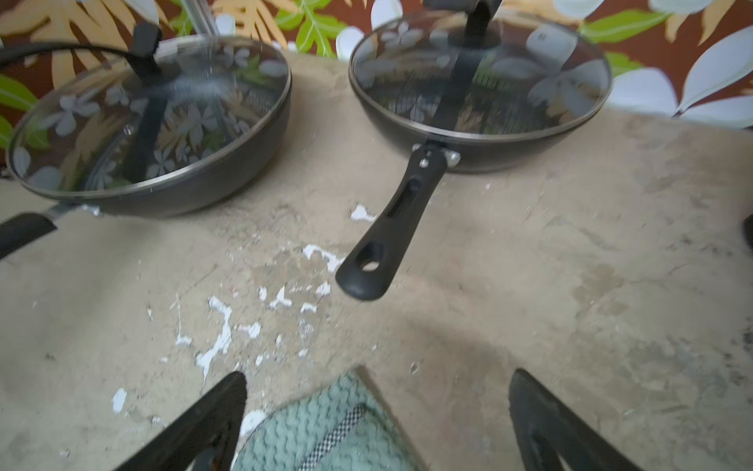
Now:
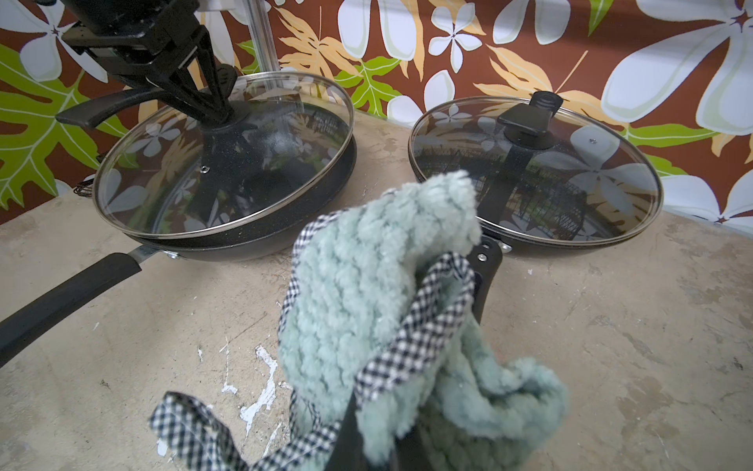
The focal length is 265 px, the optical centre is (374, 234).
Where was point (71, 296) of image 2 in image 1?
out of view
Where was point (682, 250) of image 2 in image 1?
[639, 145]
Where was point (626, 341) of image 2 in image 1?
[581, 236]
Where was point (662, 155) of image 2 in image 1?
[618, 50]
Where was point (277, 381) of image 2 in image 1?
[232, 326]
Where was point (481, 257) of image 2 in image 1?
[423, 164]
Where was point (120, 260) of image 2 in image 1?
[27, 219]
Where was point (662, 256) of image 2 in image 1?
[619, 153]
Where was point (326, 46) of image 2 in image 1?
out of view
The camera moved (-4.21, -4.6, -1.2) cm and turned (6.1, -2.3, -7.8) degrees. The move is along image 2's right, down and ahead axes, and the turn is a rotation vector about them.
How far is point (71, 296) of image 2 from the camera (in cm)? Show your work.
In image 1: out of view, so can't triangulate
Depth ≈ 21.5 cm
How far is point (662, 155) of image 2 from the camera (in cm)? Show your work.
In image 1: (618, 50)
Lens distortion: small, but non-square pixels can throw off triangulation
Depth ≈ 41.9 cm
